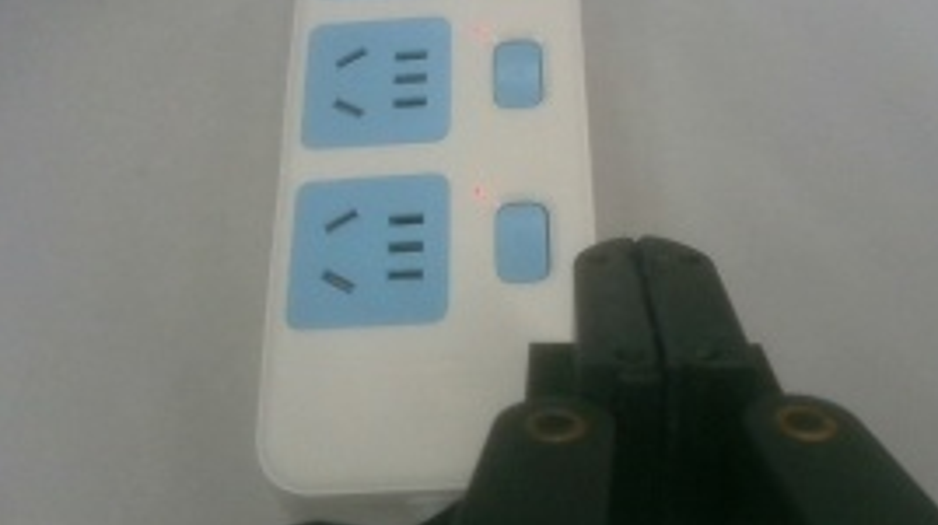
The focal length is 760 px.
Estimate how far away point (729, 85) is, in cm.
20.9
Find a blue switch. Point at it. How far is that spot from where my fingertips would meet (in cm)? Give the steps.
Where the fingertips would meet: at (629, 292), depth ≈ 11.2 cm
Blue switch: at (523, 239), depth ≈ 16.4 cm
Forward = object depth - fingertip depth = 16.4 - 11.2 = 5.2 cm
Right of the fingertips ≈ -1.9 cm
Down from the fingertips ≈ -0.8 cm
Distance = √(forward² + right² + down²) = √(5.2² + (-1.9)² + (-0.8)²) = 5.6 cm
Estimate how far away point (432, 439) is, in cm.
14.9
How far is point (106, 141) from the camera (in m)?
0.21
